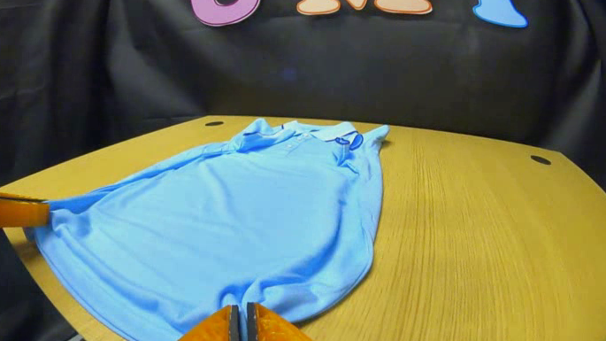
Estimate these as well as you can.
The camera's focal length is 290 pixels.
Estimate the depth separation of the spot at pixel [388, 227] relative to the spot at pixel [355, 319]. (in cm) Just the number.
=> 10.5
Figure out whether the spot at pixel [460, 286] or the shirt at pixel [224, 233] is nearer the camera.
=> spot at pixel [460, 286]
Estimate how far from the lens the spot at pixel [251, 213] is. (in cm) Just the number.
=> 29.0
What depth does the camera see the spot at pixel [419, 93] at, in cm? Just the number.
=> 67.4
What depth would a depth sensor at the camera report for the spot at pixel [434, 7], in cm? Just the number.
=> 55.6
